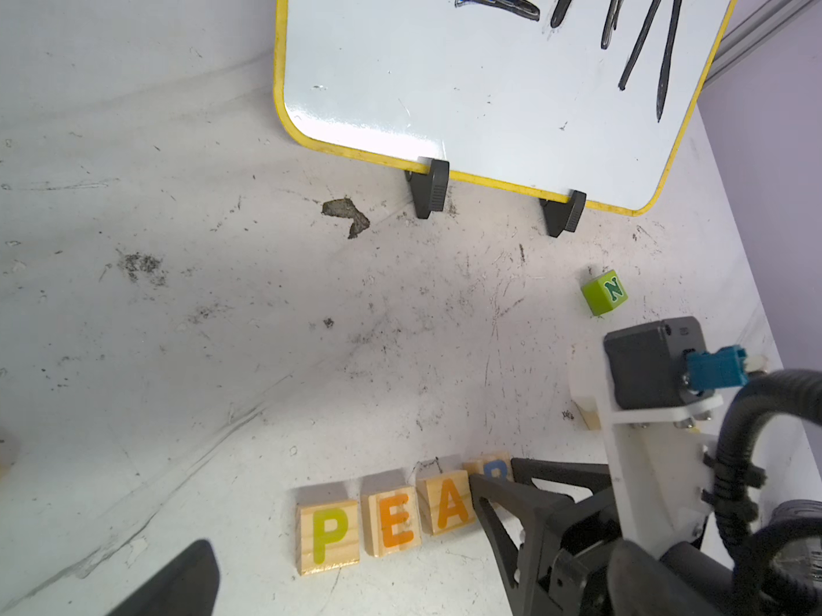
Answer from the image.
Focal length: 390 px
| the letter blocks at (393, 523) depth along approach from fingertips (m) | 0.089 |
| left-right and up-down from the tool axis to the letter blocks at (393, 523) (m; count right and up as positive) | -0.014, -0.094 |
